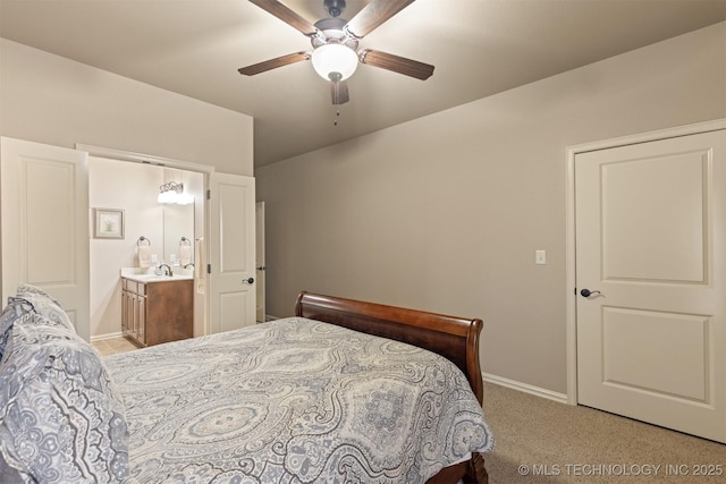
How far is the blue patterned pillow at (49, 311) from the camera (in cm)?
138.5
